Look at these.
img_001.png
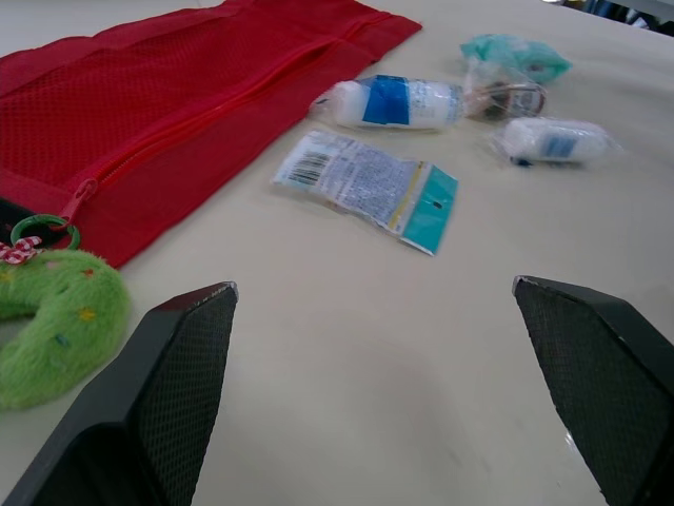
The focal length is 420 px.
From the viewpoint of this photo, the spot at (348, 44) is 359 millimeters away.
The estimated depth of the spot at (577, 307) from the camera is 76 millimeters.
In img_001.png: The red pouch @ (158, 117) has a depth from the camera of 236 millimeters.
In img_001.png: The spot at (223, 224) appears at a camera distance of 196 millimeters.
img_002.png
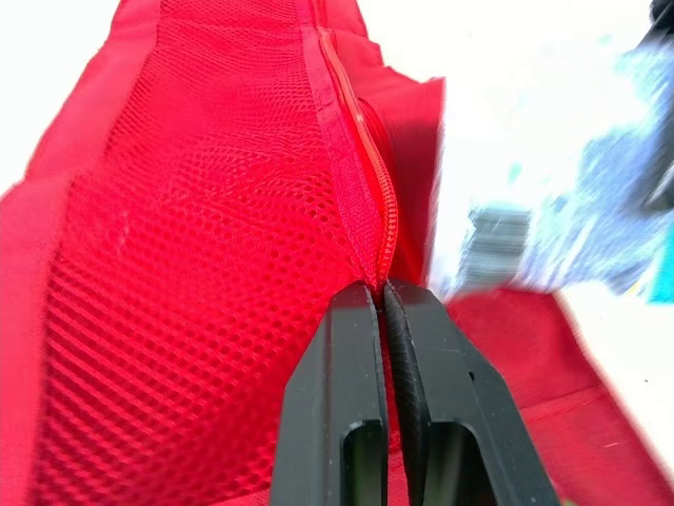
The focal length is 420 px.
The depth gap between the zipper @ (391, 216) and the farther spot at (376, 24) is 205 millimeters.
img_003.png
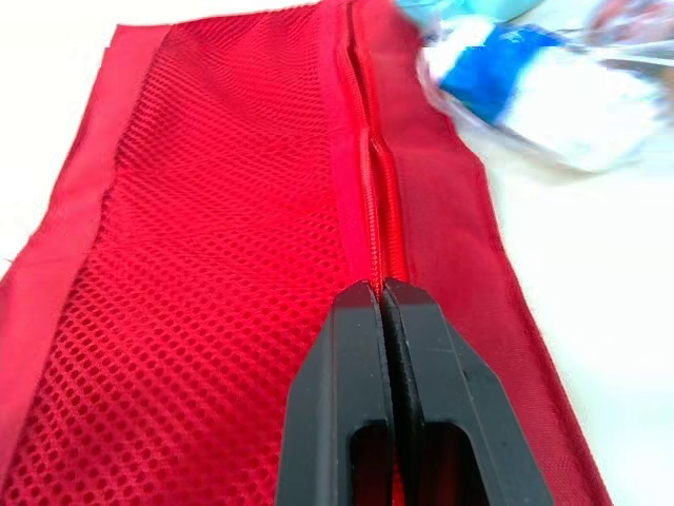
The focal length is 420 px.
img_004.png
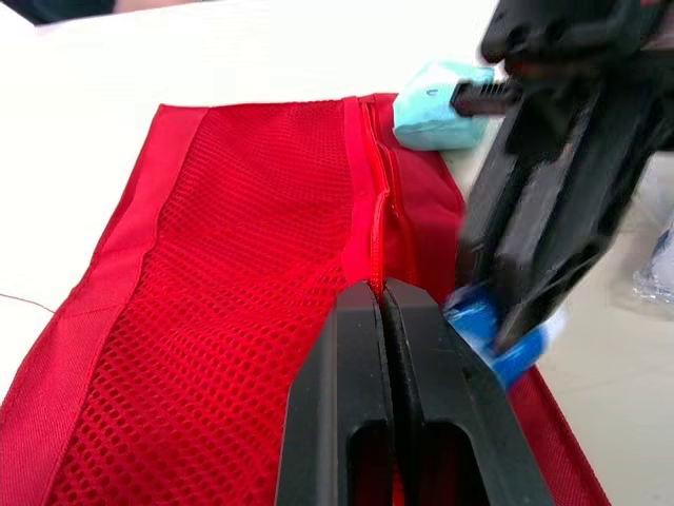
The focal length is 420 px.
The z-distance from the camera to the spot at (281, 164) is 217 millimeters.
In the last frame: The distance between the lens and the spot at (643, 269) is 164 millimeters.
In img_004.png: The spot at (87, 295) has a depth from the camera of 173 millimeters.
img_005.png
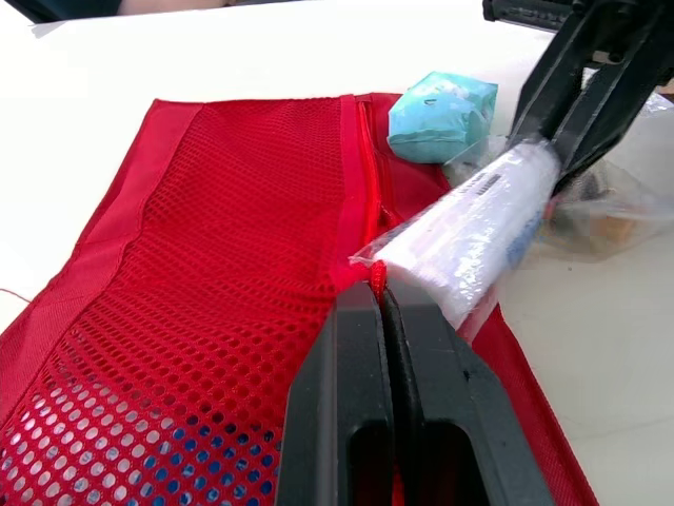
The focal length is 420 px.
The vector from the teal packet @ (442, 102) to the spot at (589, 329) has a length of 123 millimeters.
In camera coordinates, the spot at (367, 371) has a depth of 63 millimeters.
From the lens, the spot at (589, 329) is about 147 millimeters away.
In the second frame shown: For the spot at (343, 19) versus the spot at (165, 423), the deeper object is the spot at (343, 19).
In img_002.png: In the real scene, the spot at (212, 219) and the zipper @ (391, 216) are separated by 61 millimeters, point to point.
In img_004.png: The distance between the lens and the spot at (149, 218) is 199 millimeters.
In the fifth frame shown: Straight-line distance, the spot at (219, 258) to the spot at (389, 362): 111 millimeters.
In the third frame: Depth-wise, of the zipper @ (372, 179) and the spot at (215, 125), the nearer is the zipper @ (372, 179).
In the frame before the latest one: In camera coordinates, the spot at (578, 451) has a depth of 121 millimeters.
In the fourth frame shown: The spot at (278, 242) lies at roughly 174 millimeters from the camera.
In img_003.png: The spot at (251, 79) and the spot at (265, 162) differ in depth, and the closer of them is the spot at (265, 162).
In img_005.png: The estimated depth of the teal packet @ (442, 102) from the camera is 204 millimeters.
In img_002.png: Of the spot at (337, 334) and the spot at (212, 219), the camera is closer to the spot at (337, 334).
